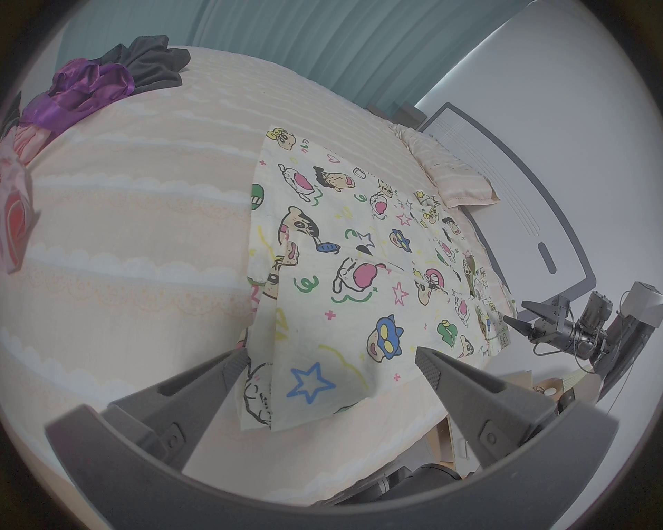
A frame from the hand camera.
(1) Which lies at a shorter distance from the camera: point (350, 306) or point (376, 148)? Tell me briefly.
Solution: Closer: point (350, 306)
(2) In this image, is point (453, 346) over 33 centimeters away from the camera?
Solution: no
(3) Seen from the camera, which is farther off, point (440, 178) or point (240, 290)? Answer in a sentence.
Solution: Point (440, 178) is the more distant one.
(4) Tell me how far it is between point (362, 113) and point (376, 148). Tell me briefly.
Solution: ~58.7 centimeters
(5) Estimate the distance from the camera to point (362, 113). Answer in a sentence.
Solution: It's 79.7 centimeters away.
